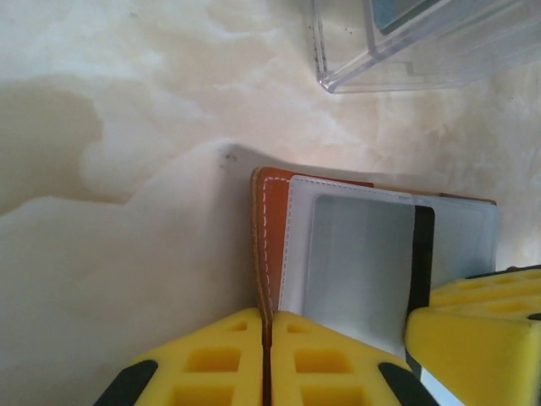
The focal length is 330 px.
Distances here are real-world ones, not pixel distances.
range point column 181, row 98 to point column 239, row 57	2.2 cm.
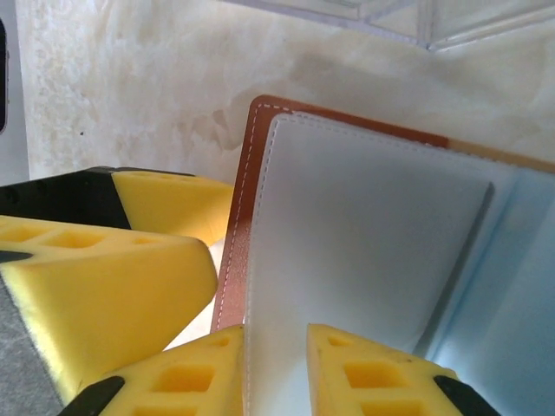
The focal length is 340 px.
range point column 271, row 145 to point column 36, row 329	7.5 cm.
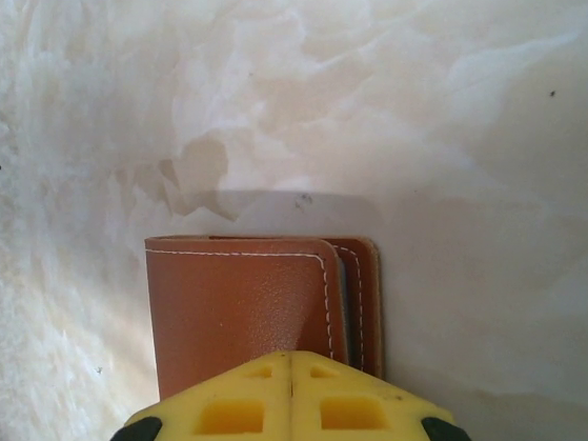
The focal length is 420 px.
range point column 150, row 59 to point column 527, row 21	12.8 cm.
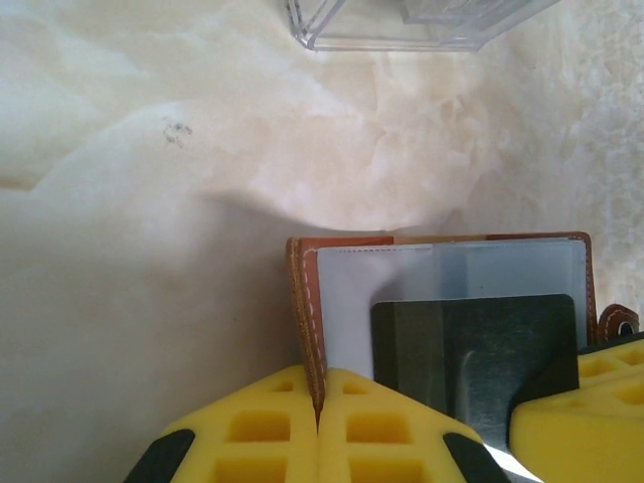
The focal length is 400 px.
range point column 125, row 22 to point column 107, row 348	6.4 cm.
